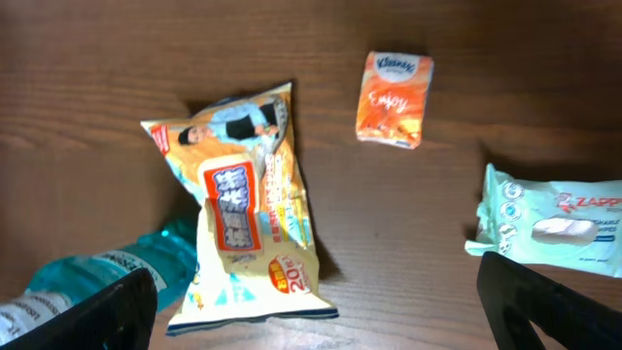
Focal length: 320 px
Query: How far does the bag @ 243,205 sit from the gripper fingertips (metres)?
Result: 0.176 metres
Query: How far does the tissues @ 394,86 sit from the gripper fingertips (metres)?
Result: 0.206 metres
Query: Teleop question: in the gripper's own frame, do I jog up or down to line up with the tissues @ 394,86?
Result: up
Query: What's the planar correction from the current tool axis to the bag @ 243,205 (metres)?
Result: 0.055 metres to the left, 0.062 metres down
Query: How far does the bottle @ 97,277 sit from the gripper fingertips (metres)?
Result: 0.171 metres
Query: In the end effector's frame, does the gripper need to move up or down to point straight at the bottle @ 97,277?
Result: down
